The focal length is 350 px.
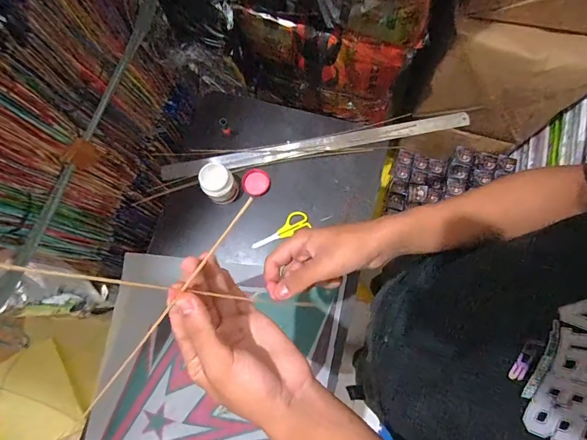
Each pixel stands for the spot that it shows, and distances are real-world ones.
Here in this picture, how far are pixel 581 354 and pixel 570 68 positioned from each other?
33.75 inches

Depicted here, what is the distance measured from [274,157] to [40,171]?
378 mm

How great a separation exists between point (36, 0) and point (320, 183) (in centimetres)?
48.6

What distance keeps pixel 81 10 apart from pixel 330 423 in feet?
2.051

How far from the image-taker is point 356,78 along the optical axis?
0.834m

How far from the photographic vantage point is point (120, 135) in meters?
0.682

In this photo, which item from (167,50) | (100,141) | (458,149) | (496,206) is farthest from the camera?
(458,149)

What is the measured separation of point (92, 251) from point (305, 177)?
42.5cm

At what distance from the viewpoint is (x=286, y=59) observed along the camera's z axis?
85.4 cm

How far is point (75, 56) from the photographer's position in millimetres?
540

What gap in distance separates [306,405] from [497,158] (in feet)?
3.796

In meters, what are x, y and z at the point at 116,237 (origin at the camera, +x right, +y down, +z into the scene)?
(-0.365, 0.036, 0.748)

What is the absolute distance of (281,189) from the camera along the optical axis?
2.278 ft

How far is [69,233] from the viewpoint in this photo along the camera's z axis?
61.8cm

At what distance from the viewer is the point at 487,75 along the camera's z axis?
34.30 inches

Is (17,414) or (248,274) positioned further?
(17,414)

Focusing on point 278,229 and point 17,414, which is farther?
point 17,414

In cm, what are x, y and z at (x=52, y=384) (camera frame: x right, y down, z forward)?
(-86.4, 59.3, 131.1)

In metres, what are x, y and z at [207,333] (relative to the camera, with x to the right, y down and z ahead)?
(-0.064, 0.085, 0.265)

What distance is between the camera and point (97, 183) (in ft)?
2.176

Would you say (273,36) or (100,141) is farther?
(273,36)

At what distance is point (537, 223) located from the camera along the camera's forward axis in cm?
35.6

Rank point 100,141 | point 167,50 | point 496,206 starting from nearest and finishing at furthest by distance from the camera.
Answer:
1. point 496,206
2. point 100,141
3. point 167,50
